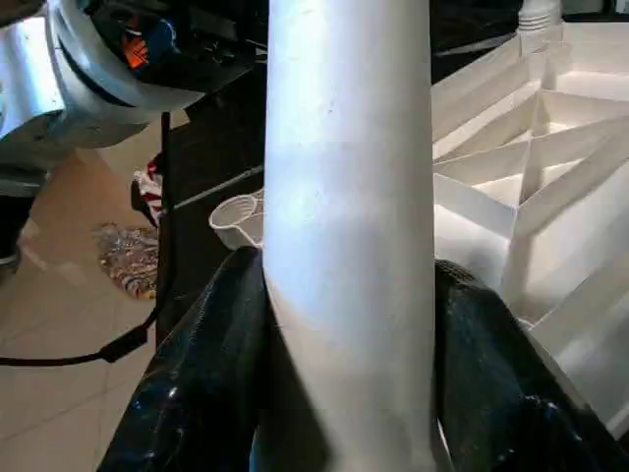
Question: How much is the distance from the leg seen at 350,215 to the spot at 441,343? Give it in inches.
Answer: I get 1.4 inches.

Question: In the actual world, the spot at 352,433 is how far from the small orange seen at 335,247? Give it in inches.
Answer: I can't see the small orange here.

